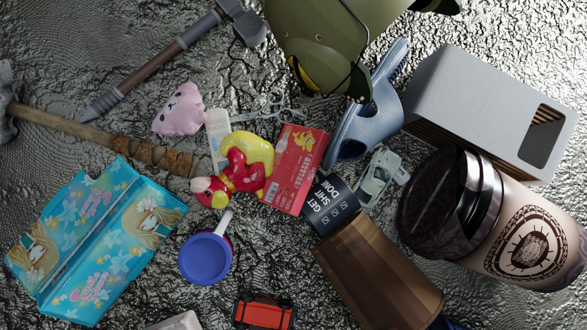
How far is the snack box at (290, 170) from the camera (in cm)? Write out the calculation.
Edge pixels: (310, 127), (277, 209)
Real size ≈ 13.5 cm
Size in the image = √((310 - 277)² + (209 - 127)²) = 88 px
Focal length ≈ 420 px
Distance from the camera = focal length · real size / size in the image = 420 · 13.5 / 88 = 64.4 cm
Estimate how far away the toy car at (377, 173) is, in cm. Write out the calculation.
Edge pixels: (395, 151), (361, 206)
Real size ≈ 10.1 cm
Size in the image = √((395 - 361)² + (206 - 151)²) = 65 px
Distance from the camera = focal length · real size / size in the image = 420 · 10.1 / 65 = 65.3 cm
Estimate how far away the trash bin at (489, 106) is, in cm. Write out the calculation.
Edge pixels: (410, 79), (562, 155)
Real size ≈ 26.6 cm
Size in the image = √((562 - 410)² + (155 - 79)²) = 170 px
Distance from the camera = focal length · real size / size in the image = 420 · 26.6 / 170 = 65.7 cm
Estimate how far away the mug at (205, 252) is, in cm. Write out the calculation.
Edge pixels: (232, 211), (191, 283)
Real size ≈ 12.4 cm
Size in the image = √((232 - 191)² + (283 - 211)²) = 83 px
Distance from the camera = focal length · real size / size in the image = 420 · 12.4 / 83 = 62.7 cm
